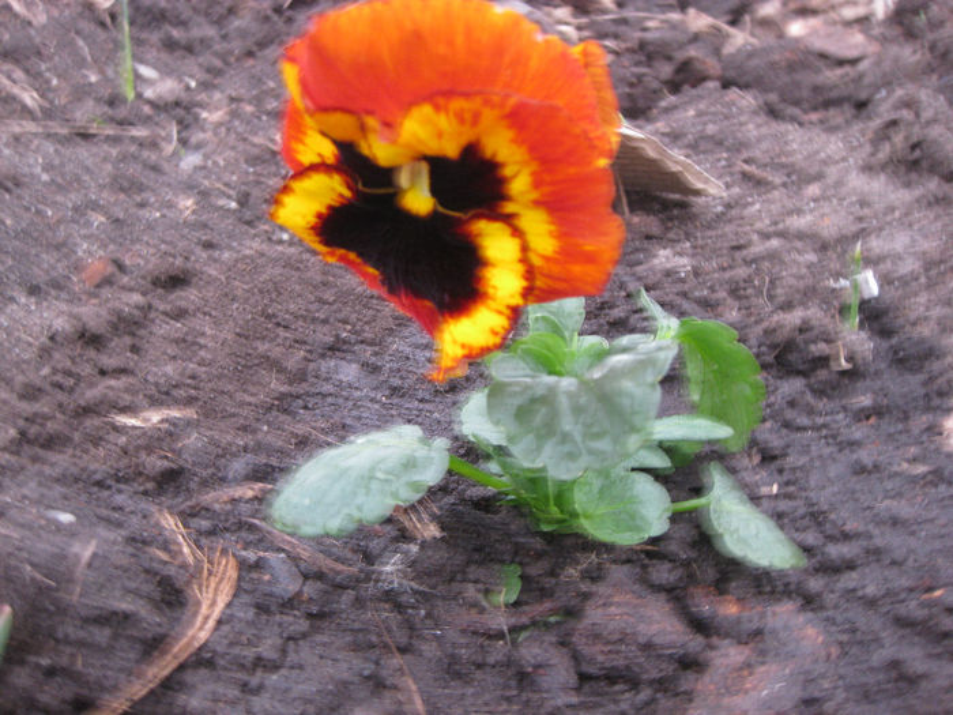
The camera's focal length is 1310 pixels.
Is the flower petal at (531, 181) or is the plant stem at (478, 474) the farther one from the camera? The plant stem
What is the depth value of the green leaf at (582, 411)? 22.9 cm
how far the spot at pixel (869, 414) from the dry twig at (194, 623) 16.4 cm
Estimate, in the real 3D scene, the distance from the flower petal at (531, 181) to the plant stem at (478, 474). 7.5 cm
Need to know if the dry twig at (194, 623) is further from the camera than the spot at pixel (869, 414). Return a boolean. False
